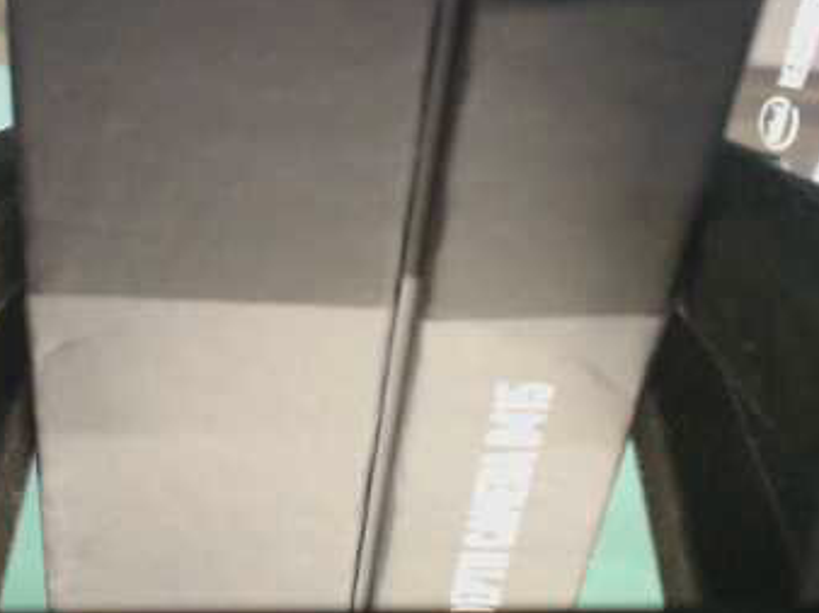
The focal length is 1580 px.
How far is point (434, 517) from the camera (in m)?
0.139
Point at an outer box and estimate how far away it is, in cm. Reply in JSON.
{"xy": [248, 289], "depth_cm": 12.3}
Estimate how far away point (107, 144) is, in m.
0.114
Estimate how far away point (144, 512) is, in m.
0.140
